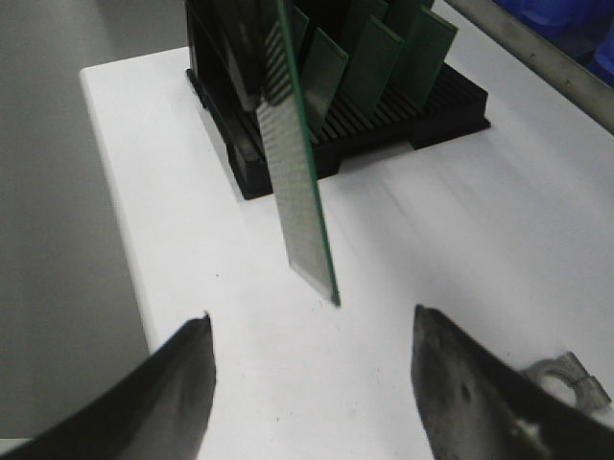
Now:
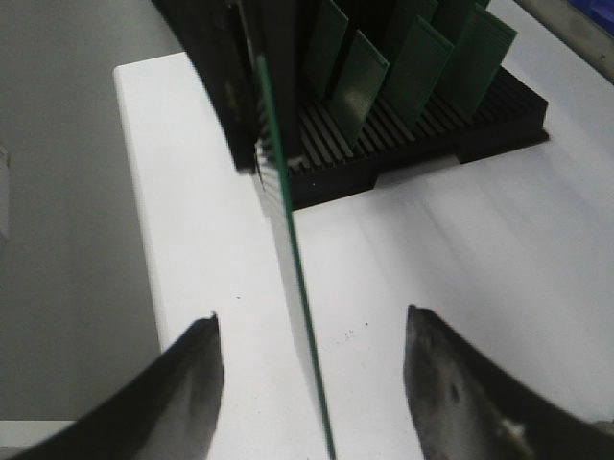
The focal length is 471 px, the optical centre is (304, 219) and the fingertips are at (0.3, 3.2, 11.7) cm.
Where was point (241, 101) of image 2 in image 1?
[252, 37]
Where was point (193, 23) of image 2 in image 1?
out of view
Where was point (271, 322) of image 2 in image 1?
[250, 296]
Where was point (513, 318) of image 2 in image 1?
[469, 280]
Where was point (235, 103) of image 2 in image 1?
[247, 40]
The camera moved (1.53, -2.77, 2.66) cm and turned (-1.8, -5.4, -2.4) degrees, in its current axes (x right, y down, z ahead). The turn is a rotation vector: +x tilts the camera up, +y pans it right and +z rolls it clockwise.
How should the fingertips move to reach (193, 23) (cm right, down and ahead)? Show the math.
In image 1: out of view, so can't triangulate
Depth by eye ≈ 10.8 cm
Right of the camera = (x − centre x) × depth / focal length = (193 − 304) × 10.8 / 471 = -2.5 cm
Down from the camera = (y − centre y) × depth / focal length = (23 − 219) × 10.8 / 471 = -4.5 cm
Offset = (right, down, depth) − fingertips = (-2.5, -4.5, 10.8) − (0.3, 3.2, 11.7) = (-2.8, -7.7, -0.9) cm
Would the fingertips close on that exact spot? no
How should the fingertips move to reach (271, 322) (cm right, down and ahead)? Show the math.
In image 1: (250, 296)
Lens distortion: small
Corrected for the turn = (250, 296) rotated by (1.8, 5.4, 2.4) degrees = (292, 279)
Shift in y = 279 − 322 = -43 px
Pixels from centre = 279 − 219 = 60 px
Depth = (focal length × move down − pixels from centre × move ahead) / shift = (471 × (-2.77) − 60 × 2.66) / (-43) = (-1304.67 − 159.6) / (-43) = -1464.27 / (-43) = 34.1 cm
Right of the camera = (x − centre x) × depth / focal length = (271 − 304) × 34.1 / 471 = -2.4 cm
Down from the camera = (y − centre y) × depth / focal length = (322 − 219) × 34.1 / 471 = 7.5 cm
Offset = (right, down, depth) − fingertips = (-2.4, 7.5, 34.1) − (0.3, 3.2, 11.7) = (-2.7, 4.3, 22.4) cm
Would the fingertips close on that exact spot? no
